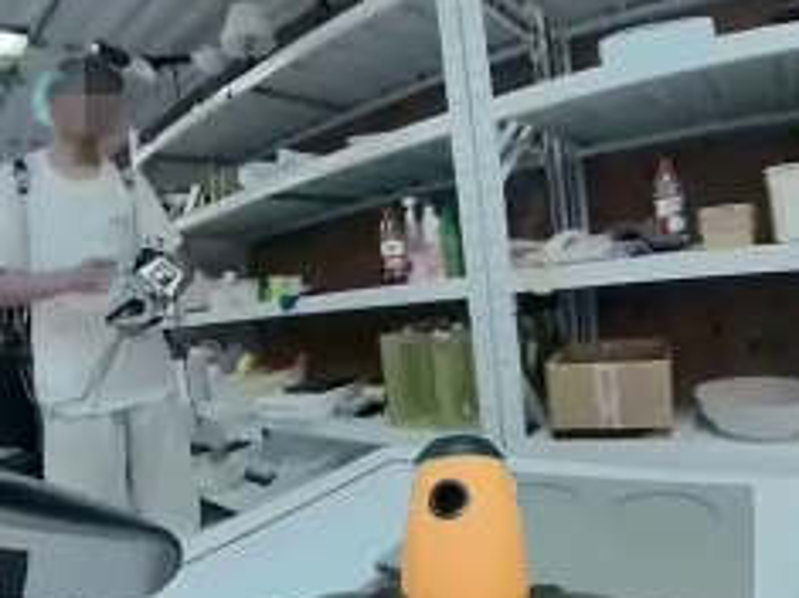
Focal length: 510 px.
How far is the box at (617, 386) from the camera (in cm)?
114.9
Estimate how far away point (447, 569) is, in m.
0.10
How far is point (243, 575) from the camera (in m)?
0.42
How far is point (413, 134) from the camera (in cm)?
130.5
